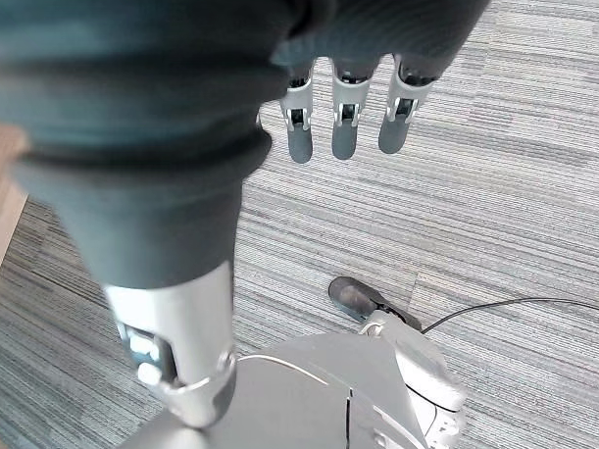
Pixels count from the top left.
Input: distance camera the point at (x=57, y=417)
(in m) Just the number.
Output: 0.667
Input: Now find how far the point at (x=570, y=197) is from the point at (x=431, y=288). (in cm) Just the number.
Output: 27.7
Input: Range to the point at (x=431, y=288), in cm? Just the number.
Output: 57.3
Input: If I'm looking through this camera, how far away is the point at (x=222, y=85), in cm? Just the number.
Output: 4.6
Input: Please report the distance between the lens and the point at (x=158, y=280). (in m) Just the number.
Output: 0.059
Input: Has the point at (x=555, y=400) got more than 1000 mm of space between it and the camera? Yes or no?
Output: no
